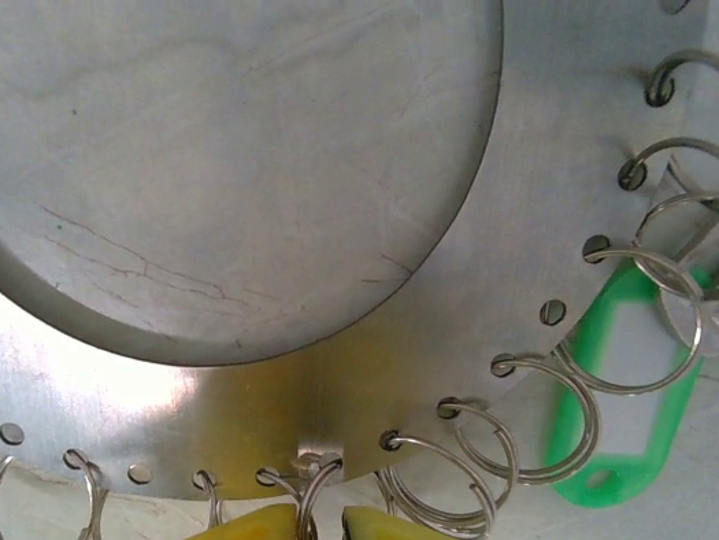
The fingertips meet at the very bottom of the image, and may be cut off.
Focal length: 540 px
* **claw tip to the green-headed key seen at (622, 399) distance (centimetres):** 5.9
